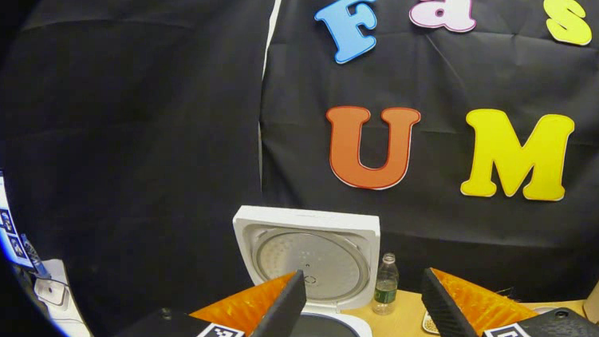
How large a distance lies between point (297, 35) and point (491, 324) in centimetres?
104.0

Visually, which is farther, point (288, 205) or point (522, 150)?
point (288, 205)

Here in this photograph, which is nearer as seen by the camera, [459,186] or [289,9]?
[459,186]

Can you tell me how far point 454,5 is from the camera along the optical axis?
1.742 feet

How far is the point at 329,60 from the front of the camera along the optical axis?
32.06 inches

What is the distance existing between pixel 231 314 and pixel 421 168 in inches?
27.32

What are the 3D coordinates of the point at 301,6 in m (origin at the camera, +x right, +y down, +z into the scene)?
(-0.047, -0.740, 0.853)

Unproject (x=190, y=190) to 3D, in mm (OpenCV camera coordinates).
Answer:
(-364, 80, 780)

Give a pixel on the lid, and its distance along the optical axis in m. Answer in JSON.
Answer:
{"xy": [308, 255], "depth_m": 0.372}

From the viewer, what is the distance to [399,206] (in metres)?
0.707

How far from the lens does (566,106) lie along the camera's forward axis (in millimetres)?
373

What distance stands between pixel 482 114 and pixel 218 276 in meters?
1.057

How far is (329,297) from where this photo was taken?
40.0cm

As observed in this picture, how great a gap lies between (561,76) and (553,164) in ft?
0.970

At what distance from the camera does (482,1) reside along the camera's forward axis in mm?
471

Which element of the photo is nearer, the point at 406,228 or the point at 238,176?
the point at 406,228

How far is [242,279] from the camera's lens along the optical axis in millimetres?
902

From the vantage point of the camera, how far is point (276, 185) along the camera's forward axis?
0.974 m
